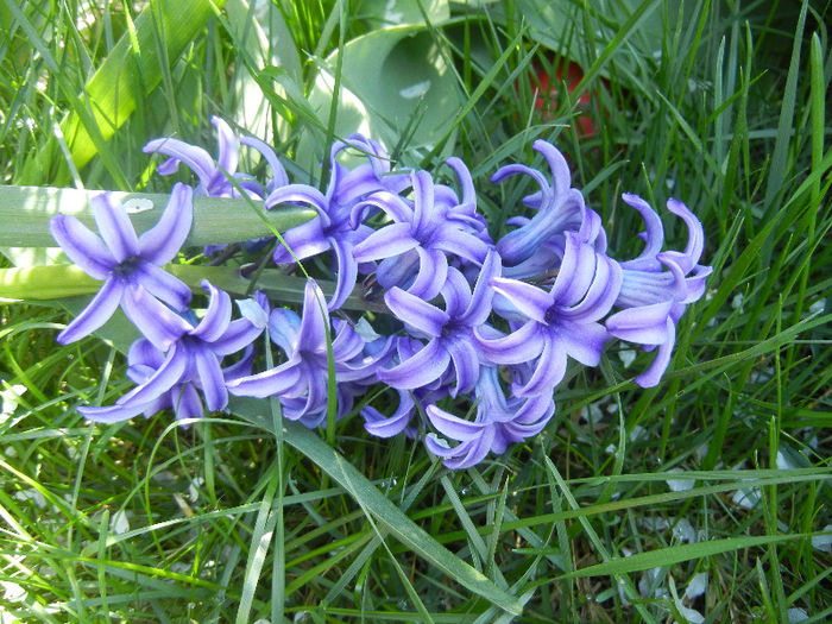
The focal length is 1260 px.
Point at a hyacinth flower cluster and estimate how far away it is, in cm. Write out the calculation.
Location: (408, 265)
Opposite edges: (94, 298), (698, 298)
Size in pixels = 698 − 94 = 604 px
Real size ≈ 13.2 cm
Distance from the camera = focal length × real size ÷ size in pixels = 1260 × 13.2 ÷ 604 = 27.5 cm
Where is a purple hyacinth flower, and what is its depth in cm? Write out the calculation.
Location: (659, 287)
Opposite edges: (642, 386), (675, 201)
Size in pixels = √((675 − 642)² + (386 − 201)²) = 188 px
Real size ≈ 4.1 cm
Distance from the camera = focal length × real size ÷ size in pixels = 1260 × 4.1 ÷ 188 = 27.5 cm
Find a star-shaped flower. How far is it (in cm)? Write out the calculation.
Location: (128, 266)
Opposite edges: (121, 206), (145, 336)
Size in pixels = √((145 − 121)² + (336 − 206)²) = 132 px
Real size ≈ 2.7 cm
Distance from the camera = focal length × real size ÷ size in pixels = 1260 × 2.7 ÷ 132 = 25.8 cm
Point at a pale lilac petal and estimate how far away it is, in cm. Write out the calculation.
Location: (169, 227)
Opposite edges: (151, 262), (190, 188)
Size in pixels = √((190 − 151)² + (262 − 188)²) = 84 px
Real size ≈ 1.7 cm
Distance from the camera = focal length × real size ÷ size in pixels = 1260 × 1.7 ÷ 84 = 25.5 cm
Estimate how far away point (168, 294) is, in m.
0.264
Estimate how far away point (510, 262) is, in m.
0.293
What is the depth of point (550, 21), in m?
0.409
